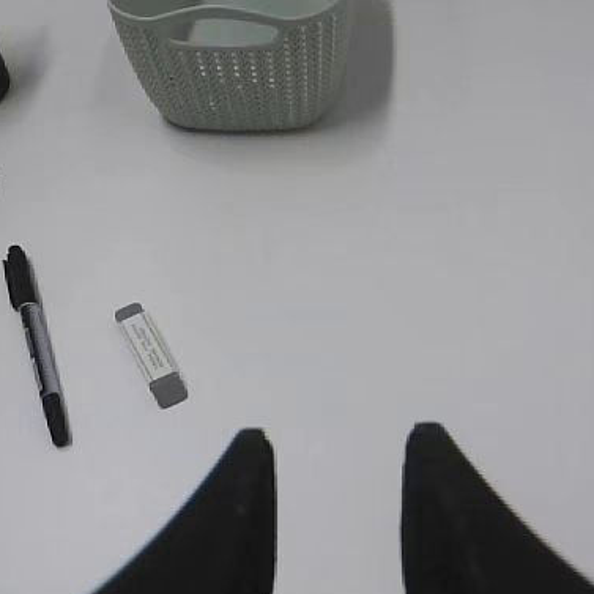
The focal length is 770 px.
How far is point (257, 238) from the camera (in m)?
0.46
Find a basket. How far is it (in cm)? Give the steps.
Position in the image: (232, 52)
Opposite edges: (126, 52), (345, 52)
Span in pixels = 345 - 126 = 219 px
Physical span ≈ 13.4 cm
Depth = focal length · physical span / span in pixels = 770 · 13.4 / 219 = 47.1 cm
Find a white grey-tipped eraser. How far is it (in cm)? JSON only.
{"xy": [145, 341], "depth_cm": 40.0}
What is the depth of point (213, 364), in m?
0.40
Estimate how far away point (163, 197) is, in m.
0.48
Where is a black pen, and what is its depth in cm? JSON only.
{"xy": [19, 274], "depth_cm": 43.3}
